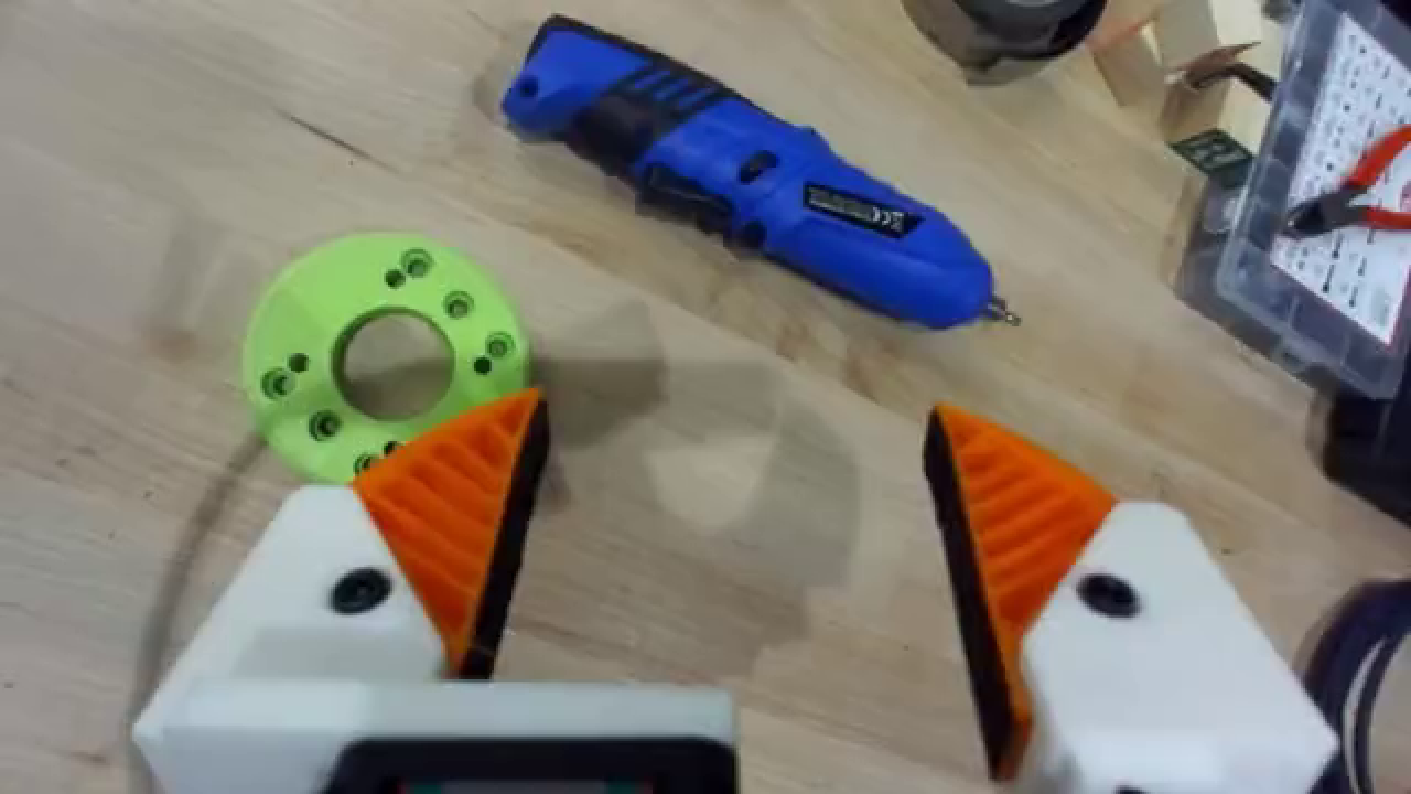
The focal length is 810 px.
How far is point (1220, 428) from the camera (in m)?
0.421
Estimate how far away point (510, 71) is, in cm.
30.1
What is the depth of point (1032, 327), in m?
0.382
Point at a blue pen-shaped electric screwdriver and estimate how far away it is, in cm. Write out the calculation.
Location: (737, 168)
Endpoints: (743, 245), (801, 129)
Span in the image = √((801 - 743)² + (245 - 129)²) = 130 px
True span ≈ 4.7 cm
Depth = focal length × true span / span in the image = 810 × 4.7 / 130 = 29.3 cm
